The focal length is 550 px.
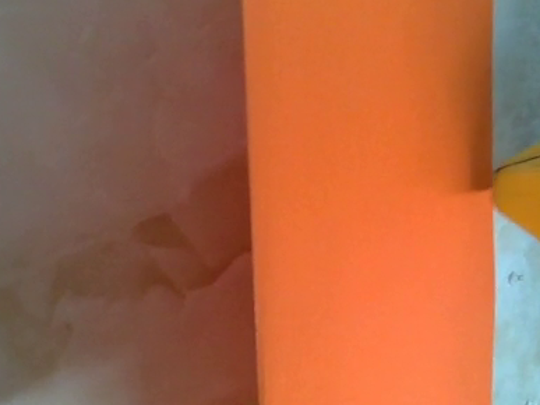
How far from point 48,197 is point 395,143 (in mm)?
106

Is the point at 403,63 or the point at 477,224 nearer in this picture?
the point at 403,63

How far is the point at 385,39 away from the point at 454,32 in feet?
0.127

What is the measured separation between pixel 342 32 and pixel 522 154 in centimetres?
9.3

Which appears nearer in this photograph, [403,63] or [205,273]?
[205,273]

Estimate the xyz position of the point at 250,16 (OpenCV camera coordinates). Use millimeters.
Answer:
(-5, -43, 130)

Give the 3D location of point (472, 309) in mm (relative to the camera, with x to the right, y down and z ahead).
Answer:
(78, 41, 210)

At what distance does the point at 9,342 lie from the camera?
0.100 m

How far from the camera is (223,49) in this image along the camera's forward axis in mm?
128

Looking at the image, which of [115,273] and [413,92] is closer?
[115,273]

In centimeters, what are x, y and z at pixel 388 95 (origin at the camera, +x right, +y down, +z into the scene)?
(3.5, -3.1, 16.6)

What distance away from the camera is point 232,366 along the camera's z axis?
13.6 centimetres

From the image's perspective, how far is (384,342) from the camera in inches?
6.74

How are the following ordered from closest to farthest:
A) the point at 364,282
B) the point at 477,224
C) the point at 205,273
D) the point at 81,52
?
1. the point at 81,52
2. the point at 205,273
3. the point at 364,282
4. the point at 477,224

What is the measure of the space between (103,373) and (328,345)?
0.065m

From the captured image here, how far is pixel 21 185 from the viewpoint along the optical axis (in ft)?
0.328

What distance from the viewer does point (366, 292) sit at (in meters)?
0.163

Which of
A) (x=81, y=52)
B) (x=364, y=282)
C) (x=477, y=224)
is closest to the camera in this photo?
(x=81, y=52)

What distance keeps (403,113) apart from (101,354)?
0.113 meters

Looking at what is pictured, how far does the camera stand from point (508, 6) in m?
0.215

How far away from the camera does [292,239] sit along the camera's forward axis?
0.461 ft

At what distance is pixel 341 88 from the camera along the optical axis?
0.496ft

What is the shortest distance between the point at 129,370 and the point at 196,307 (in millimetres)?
21
